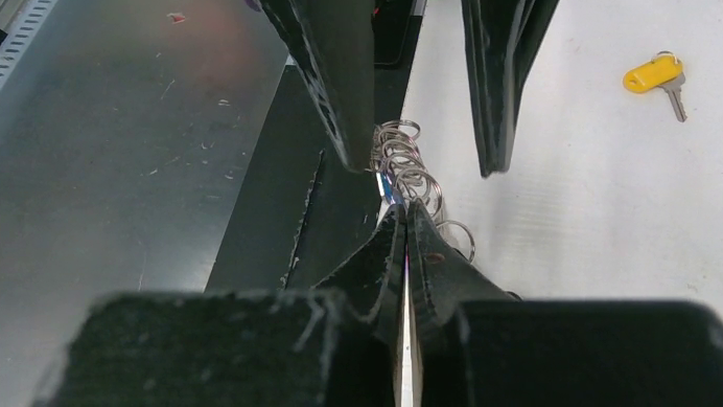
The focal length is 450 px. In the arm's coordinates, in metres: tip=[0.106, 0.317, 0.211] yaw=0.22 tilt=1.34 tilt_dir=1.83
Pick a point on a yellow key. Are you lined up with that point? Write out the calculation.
Yellow key: pixel (654, 75)
Going straight down, the gripper lands at: (454, 304)
Error right in the image ≈ 0.172 m
Error up in the image ≈ 0.172 m
Image right, in the arm's axes = (cos(yaw), sin(yaw)) = (cos(0.22), sin(0.22)) = (0.976, 0.218)
Image up, in the arm's axes = (-sin(yaw), cos(yaw)) = (-0.218, 0.976)
Move = error right × image right + error up × image up = 0.172 × (0.976, 0.218) + 0.172 × (-0.218, 0.976) = (0.130, 0.205) m
Target = tip + move = (0.106, 0.317) + (0.130, 0.205) = (0.236, 0.522) m
Distance to move = √(0.130² + 0.205²) = 0.243 m
Lined up (within 0.02 m)? 0.243 ≥ 0.02, so no
